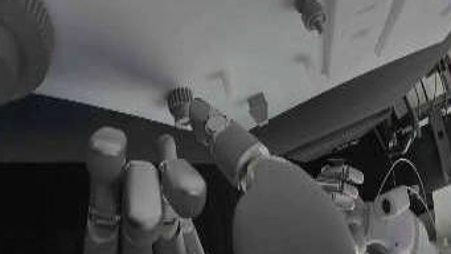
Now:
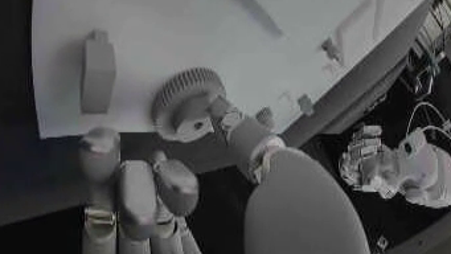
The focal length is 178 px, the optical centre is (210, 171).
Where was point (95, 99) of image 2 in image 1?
moved
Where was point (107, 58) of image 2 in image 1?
moved
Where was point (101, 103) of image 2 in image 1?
moved
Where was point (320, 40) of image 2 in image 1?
out of view
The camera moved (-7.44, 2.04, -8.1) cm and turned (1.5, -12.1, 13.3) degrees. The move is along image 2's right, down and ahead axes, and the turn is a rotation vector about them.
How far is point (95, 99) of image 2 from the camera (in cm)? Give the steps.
Same point in image 1: it moved, so can't triangulate
Estimated depth ≈ 6.1 cm
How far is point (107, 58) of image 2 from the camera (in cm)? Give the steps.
Same point in image 1: it moved, so can't triangulate
Estimated depth ≈ 5.5 cm
